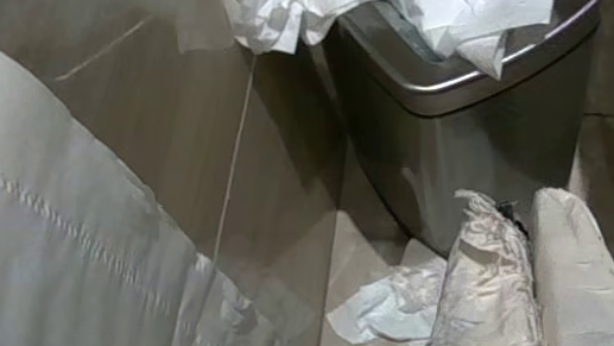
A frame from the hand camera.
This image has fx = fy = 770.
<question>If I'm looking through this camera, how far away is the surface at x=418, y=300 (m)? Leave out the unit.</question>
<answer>0.763</answer>
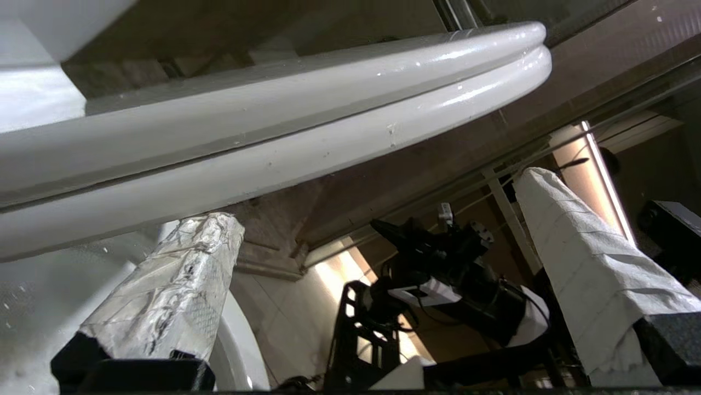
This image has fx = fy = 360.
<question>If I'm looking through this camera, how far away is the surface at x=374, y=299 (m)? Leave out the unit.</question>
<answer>0.730</answer>
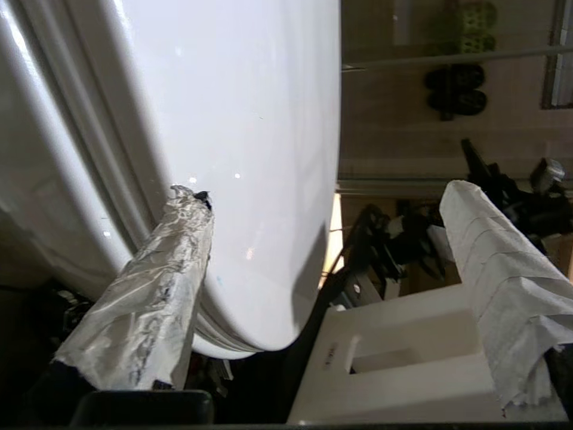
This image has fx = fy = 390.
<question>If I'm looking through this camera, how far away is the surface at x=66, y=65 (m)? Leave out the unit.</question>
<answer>0.150</answer>
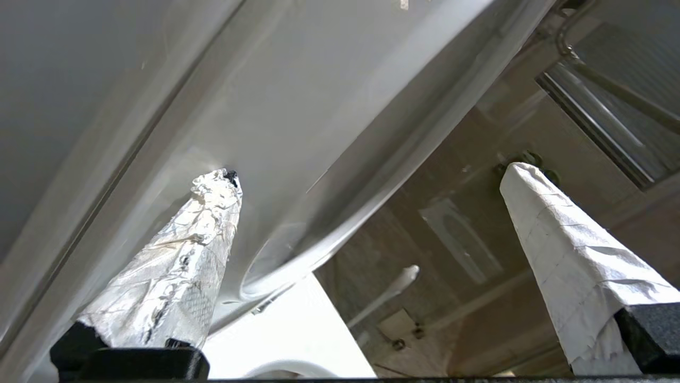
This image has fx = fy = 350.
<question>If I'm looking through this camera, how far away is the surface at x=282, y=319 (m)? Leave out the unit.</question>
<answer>0.413</answer>
